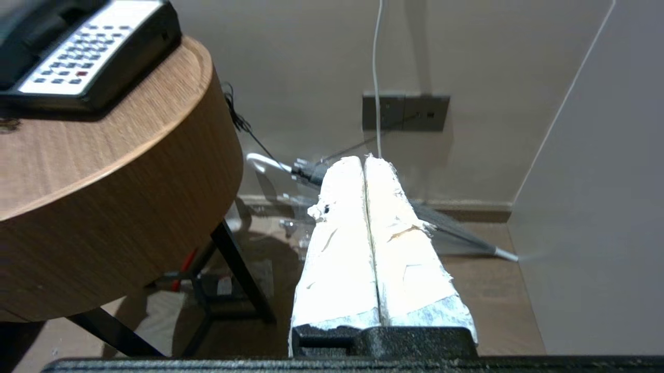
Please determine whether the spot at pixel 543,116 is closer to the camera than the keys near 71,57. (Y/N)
N
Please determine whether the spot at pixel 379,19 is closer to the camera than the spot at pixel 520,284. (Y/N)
Y
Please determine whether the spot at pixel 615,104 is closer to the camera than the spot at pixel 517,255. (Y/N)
Y
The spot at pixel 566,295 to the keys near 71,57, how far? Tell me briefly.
Estimated: 88.7 centimeters.
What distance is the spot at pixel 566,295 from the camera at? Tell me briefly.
Close to 65.3 centimeters.
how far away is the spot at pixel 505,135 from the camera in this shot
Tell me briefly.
74.2 centimeters or so.
